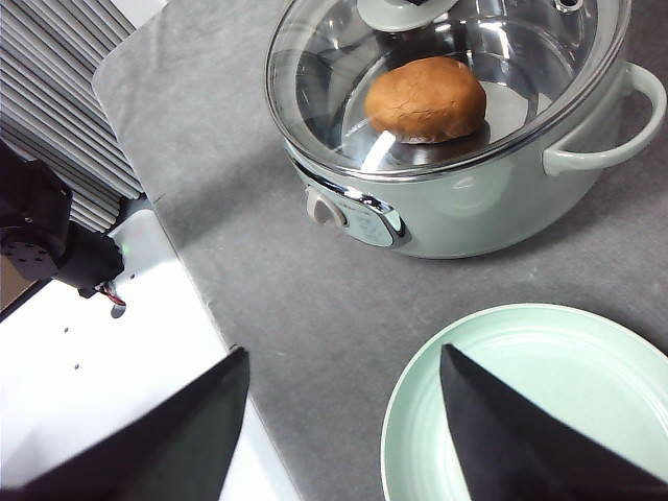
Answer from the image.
length of the orange-brown potato:
3.6 inches
camera range to the orange-brown potato:
13.5 inches
the orange-brown potato aperture needed:
2.4 inches
